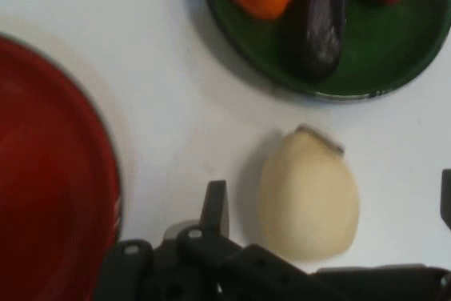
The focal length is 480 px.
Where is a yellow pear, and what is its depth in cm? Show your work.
Pixel: (309, 198)
Edge pixels: (308, 126), (308, 261)
Apparent size = 261 - 126 = 135 px
Real size ≈ 9.6 cm
Distance from the camera = focal length * real size / apparent size = 480 * 9.6 / 135 = 34.1 cm
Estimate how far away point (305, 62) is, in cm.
38.0
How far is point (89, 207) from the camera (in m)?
0.339
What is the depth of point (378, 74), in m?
0.407
